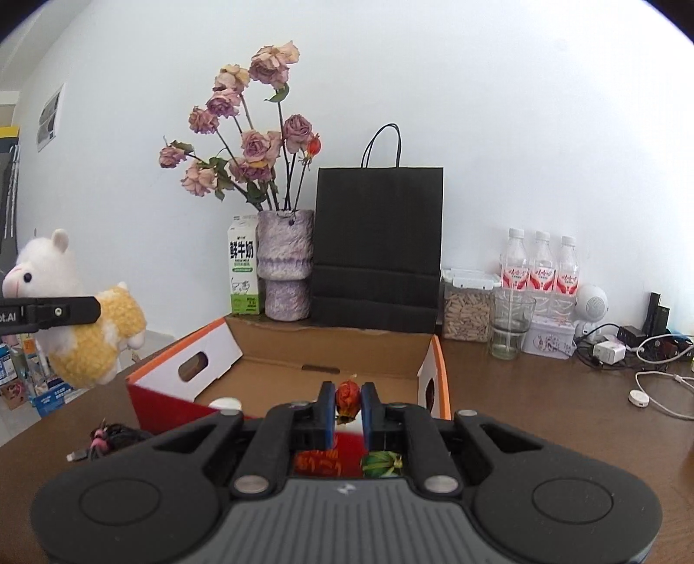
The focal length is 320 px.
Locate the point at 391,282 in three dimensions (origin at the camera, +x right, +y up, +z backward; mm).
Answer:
(84, 59, -610)

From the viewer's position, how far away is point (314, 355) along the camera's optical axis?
0.484 meters

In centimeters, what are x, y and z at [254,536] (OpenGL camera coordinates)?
(-1.5, -3.5, -4.1)

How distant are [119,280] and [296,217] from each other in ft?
2.886

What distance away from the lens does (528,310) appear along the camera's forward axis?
0.518m

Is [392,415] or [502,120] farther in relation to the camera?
[502,120]

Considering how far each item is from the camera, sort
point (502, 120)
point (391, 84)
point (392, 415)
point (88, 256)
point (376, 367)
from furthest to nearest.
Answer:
point (88, 256) > point (391, 84) > point (502, 120) > point (376, 367) > point (392, 415)

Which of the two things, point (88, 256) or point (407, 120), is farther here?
point (88, 256)

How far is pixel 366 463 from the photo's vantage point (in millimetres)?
247

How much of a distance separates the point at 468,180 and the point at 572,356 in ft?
1.382

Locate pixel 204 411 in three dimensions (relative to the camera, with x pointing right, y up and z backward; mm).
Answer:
(-131, -89, -264)

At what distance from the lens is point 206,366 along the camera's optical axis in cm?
42.2

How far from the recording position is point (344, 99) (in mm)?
630

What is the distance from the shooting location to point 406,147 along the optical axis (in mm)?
628

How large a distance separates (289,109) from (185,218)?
1.447ft

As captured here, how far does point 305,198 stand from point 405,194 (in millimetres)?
259

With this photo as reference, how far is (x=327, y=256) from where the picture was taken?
0.638 metres

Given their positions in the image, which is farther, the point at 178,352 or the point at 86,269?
the point at 86,269

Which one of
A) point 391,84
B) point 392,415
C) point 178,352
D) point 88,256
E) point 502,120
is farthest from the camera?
point 88,256

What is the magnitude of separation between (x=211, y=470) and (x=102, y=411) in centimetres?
42.1

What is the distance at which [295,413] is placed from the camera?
0.309ft

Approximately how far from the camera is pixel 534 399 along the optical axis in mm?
395

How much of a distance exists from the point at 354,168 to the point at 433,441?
0.603m
